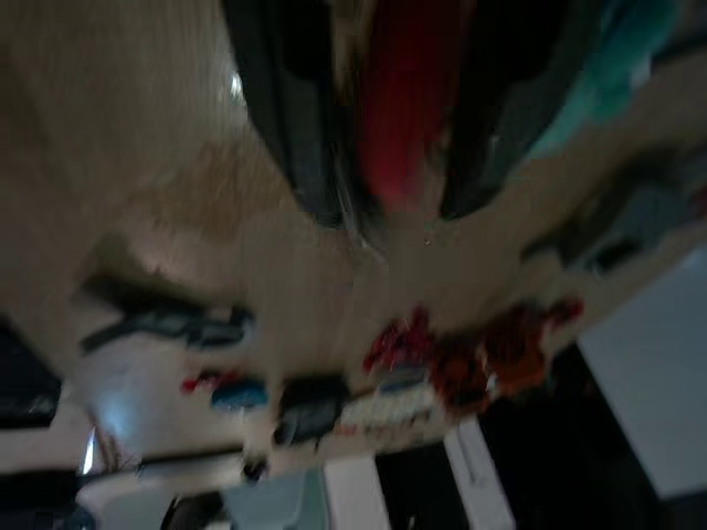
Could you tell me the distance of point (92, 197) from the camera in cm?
22.8

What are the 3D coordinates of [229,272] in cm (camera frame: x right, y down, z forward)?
(-8.9, 0.0, 31.4)

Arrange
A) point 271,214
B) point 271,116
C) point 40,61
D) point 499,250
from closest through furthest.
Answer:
1. point 271,116
2. point 40,61
3. point 271,214
4. point 499,250

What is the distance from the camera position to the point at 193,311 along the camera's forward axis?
13.40 inches

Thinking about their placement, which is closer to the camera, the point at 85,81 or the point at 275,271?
the point at 85,81

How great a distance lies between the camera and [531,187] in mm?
318

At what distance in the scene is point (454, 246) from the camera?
1.194ft

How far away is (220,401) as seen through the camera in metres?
0.495

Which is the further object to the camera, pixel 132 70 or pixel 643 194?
pixel 643 194

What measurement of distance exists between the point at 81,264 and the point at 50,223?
40 millimetres

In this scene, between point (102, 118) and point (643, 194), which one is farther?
point (643, 194)

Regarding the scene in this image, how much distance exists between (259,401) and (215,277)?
25.6 cm

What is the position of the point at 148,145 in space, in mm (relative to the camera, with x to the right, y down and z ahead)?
(-99, -62, 211)

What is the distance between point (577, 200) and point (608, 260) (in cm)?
5.9

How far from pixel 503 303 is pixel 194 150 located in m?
0.378

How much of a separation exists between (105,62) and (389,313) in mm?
326

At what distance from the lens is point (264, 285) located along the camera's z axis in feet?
1.115

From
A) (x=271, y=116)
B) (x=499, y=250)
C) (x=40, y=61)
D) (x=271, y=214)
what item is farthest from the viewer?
(x=499, y=250)

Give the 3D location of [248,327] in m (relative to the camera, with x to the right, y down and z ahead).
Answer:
(-0.094, 0.048, 0.388)

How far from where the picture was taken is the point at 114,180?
223 mm

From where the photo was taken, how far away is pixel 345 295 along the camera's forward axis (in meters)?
0.387

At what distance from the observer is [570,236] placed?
1.238 ft
